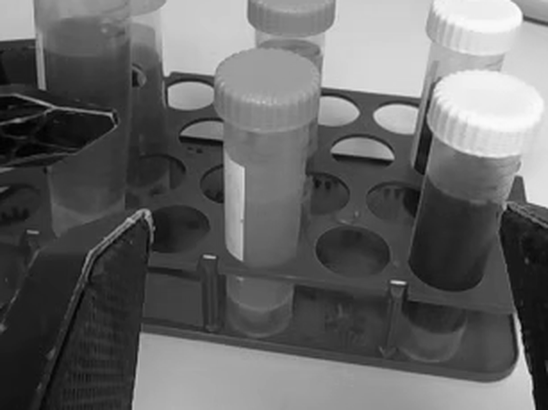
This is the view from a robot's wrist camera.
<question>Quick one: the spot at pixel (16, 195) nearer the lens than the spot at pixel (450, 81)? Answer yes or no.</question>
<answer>No.</answer>
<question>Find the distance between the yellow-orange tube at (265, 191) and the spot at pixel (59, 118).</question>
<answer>2.8 inches.</answer>
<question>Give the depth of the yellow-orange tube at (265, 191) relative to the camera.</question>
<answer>9.4 inches.</answer>
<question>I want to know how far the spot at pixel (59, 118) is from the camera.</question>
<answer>8.5 inches.</answer>
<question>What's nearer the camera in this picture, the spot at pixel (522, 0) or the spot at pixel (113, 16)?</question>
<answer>The spot at pixel (113, 16).</answer>
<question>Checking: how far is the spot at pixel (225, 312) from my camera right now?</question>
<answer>11.0 inches.</answer>
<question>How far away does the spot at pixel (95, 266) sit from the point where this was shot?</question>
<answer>3.1 inches.</answer>
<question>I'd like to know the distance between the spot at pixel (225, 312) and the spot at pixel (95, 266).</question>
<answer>8.1 inches.</answer>
